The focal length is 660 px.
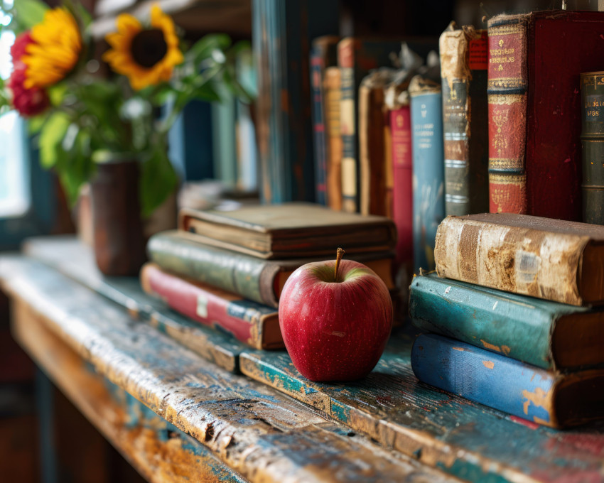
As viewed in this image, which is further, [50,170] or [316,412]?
[50,170]

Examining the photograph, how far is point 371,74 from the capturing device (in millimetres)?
821

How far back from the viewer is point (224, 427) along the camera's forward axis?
1.74ft

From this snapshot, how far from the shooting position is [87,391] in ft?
3.32

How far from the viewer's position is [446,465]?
0.44 meters

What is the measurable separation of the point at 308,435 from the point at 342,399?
48 millimetres

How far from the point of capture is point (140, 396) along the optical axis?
0.67m

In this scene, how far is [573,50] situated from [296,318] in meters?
0.35

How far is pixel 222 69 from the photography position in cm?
112

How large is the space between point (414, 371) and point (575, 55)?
32cm

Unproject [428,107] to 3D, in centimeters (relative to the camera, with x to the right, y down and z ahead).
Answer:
(14, -14, 71)

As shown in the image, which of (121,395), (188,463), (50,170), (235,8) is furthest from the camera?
(50,170)

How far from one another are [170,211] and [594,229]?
872mm

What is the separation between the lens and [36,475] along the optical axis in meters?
1.77

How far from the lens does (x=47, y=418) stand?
1.64 meters

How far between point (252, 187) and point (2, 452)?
98 cm

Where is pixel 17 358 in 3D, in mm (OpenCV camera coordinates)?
(-733, 301, 1701)

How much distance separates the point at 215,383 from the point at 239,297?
0.41 ft

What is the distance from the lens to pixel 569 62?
1.96 feet

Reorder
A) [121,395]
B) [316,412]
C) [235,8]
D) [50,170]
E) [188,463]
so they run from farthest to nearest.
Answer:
[50,170] → [235,8] → [121,395] → [188,463] → [316,412]

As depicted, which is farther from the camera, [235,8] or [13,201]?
[13,201]

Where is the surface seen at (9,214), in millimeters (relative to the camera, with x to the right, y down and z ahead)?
(-739, -69, 1669)
